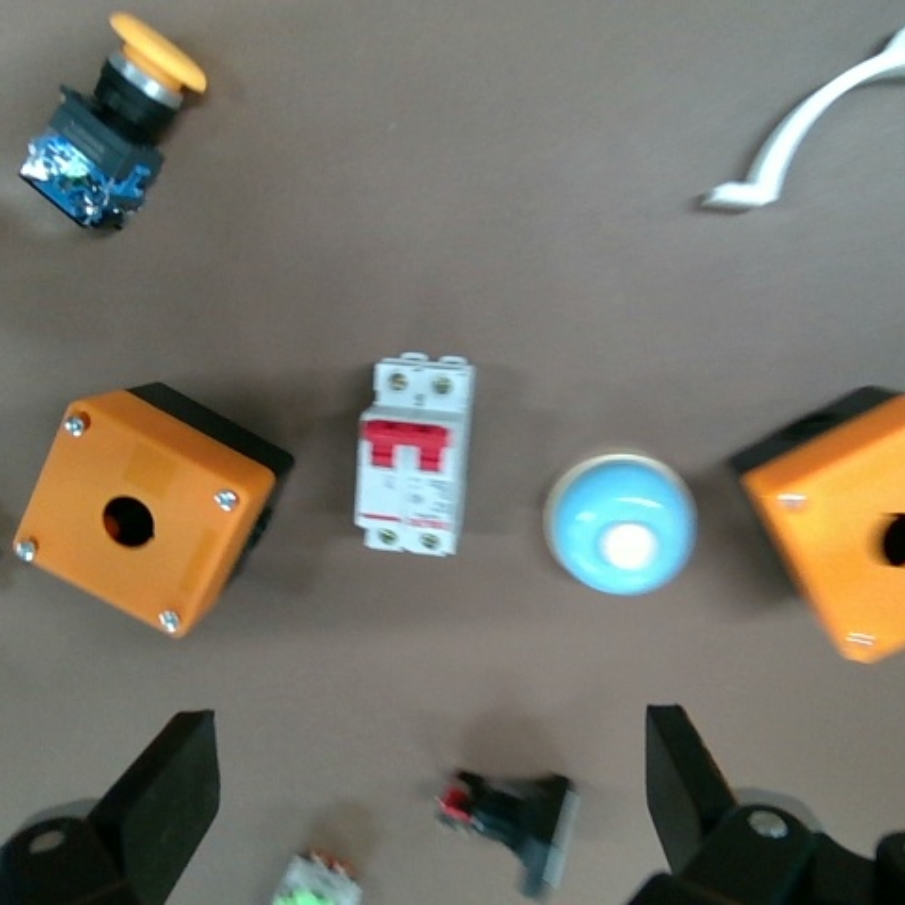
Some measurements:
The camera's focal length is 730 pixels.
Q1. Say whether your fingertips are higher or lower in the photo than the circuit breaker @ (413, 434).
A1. The fingertips are lower in the photo.

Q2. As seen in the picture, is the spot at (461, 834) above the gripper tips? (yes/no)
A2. No.

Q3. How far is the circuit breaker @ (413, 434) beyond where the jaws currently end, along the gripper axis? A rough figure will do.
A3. 11cm forward.

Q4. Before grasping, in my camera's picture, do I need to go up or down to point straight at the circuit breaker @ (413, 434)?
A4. It's up.

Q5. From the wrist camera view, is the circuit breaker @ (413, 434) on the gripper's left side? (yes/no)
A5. yes

